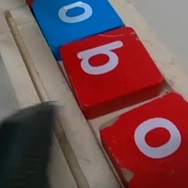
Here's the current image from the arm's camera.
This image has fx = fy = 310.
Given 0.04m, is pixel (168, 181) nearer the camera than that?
No.

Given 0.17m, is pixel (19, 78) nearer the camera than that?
Yes.

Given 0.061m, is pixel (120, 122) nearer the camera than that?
No.

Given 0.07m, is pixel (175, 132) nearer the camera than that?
No.

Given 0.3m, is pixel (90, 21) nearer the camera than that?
Yes.

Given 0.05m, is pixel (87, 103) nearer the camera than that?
No.

